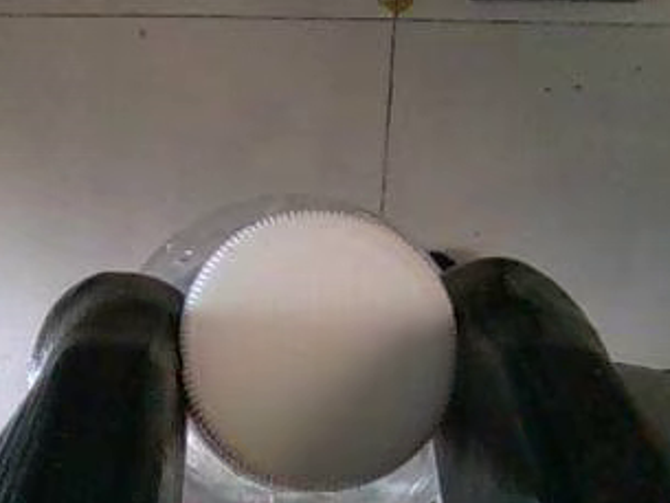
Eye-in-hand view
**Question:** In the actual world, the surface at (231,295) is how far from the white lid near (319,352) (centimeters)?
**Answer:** About 1.0 cm apart.

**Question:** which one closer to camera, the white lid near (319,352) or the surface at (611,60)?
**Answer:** It's the white lid near (319,352).

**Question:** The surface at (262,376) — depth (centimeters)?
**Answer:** Its depth is about 8.7 cm.

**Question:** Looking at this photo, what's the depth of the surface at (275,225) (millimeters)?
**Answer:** I'd estimate 90 mm.

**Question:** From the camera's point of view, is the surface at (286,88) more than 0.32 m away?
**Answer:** yes

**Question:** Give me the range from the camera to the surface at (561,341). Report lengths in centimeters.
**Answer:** About 7.9 cm from the camera.

